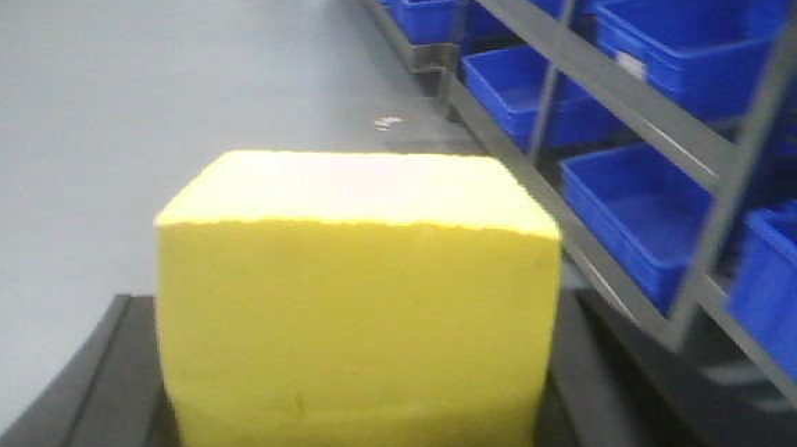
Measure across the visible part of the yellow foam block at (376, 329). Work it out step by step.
True size ≈ 4.9 cm
Edge pixels: (157, 329), (553, 329)
Size in the image = 553 − 157 = 396 px
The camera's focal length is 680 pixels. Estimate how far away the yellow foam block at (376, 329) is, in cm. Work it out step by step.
Depth = focal length × true size / size in the image = 680 × 4.9 / 396 = 8.4 cm
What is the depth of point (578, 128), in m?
1.986
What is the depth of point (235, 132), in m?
2.210
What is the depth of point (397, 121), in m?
2.382
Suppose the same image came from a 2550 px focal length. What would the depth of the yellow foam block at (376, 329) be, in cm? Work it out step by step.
Depth = focal length × true size / size in the image = 2550 × 4.9 / 396 = 31.6 cm
